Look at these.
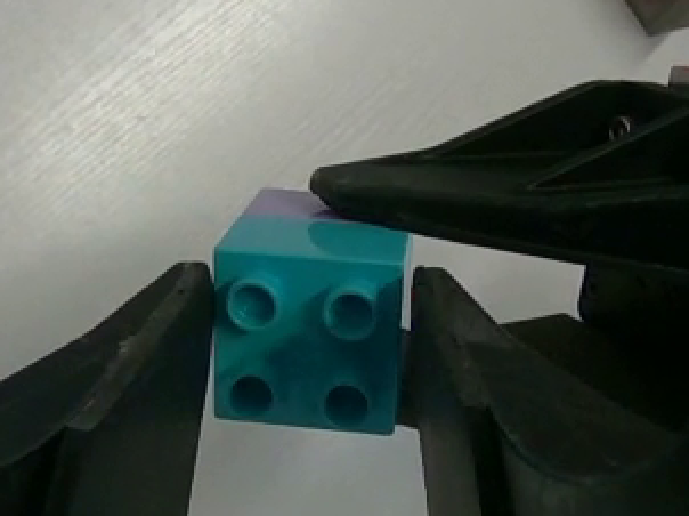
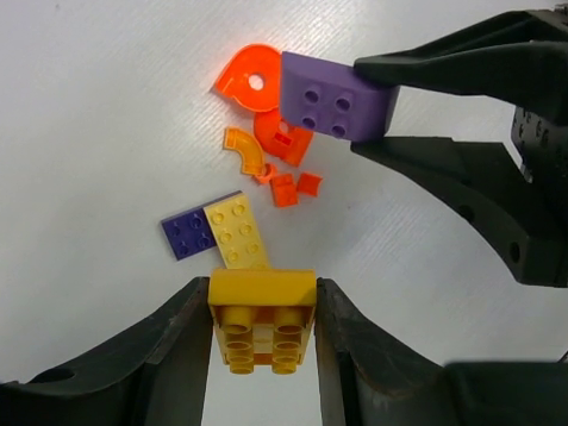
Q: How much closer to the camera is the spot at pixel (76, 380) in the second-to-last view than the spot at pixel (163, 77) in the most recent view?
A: 0.239 m
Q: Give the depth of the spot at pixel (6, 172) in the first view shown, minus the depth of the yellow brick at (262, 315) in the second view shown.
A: 0.265 m
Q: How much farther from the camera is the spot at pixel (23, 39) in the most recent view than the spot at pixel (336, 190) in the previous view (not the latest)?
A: 0.149 m
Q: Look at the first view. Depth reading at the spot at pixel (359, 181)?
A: approximately 0.163 m
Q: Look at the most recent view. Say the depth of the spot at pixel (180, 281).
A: approximately 0.352 m
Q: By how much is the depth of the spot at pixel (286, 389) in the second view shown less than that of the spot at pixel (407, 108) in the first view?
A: 0.105 m
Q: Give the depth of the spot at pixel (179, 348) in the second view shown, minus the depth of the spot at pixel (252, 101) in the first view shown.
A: -0.352 m
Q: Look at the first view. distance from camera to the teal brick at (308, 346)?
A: approximately 0.149 m
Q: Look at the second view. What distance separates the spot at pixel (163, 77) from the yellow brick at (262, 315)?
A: approximately 0.248 m
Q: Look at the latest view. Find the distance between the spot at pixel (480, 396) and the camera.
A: approximately 0.034 m
